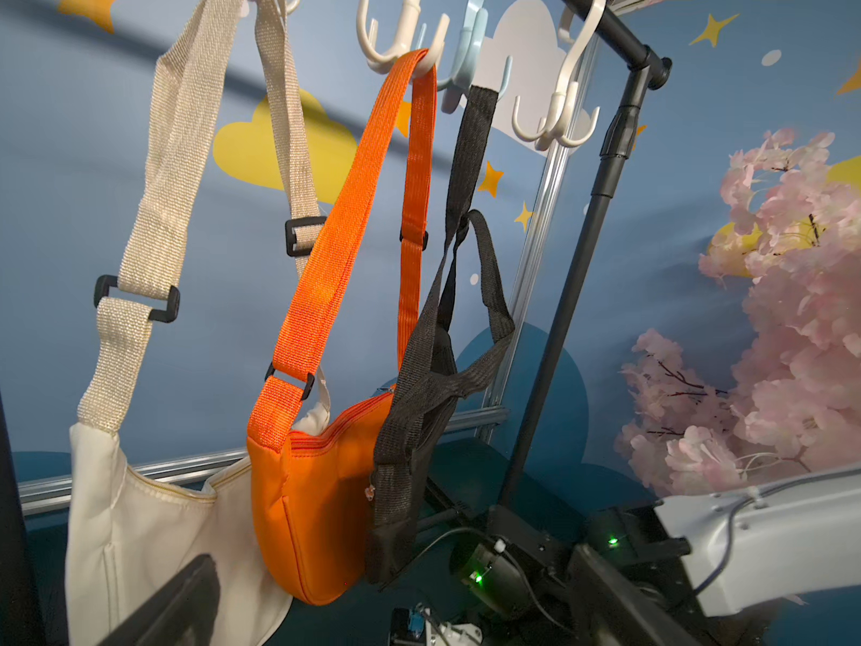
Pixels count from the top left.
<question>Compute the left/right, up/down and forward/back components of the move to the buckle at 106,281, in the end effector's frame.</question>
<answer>141 millimeters left, then 35 millimeters up, then 112 millimeters forward.</answer>
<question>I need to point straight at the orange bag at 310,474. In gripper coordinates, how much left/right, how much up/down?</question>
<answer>58 millimeters left, then 105 millimeters down.</answer>
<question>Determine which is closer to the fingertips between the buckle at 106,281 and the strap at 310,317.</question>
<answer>The strap.</answer>
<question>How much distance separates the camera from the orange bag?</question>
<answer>261 millimeters.</answer>
